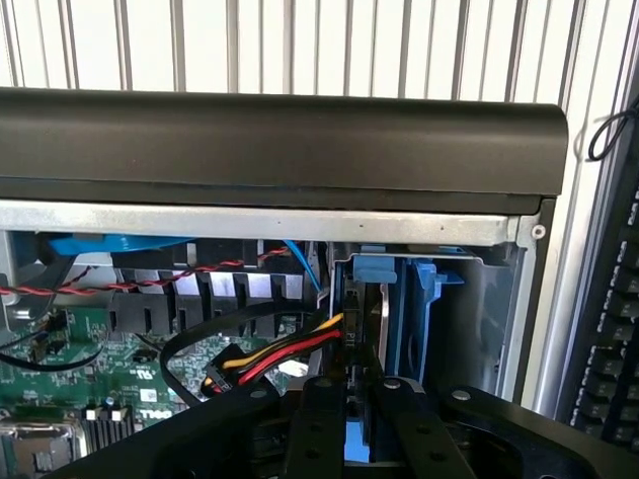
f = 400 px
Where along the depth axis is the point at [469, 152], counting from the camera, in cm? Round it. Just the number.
13

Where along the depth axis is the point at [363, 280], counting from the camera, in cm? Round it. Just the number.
15

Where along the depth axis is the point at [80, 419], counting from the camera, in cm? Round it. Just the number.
33

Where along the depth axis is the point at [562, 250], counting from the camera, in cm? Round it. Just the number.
32

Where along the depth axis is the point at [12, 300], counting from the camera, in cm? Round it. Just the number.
16

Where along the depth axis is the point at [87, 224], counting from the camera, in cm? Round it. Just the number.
14

